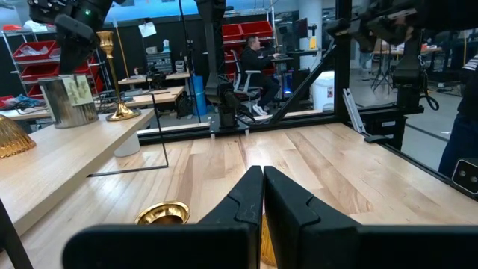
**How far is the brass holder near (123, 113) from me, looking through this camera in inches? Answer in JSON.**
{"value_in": 18.8}

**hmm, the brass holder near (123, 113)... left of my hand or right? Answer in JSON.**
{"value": "left"}

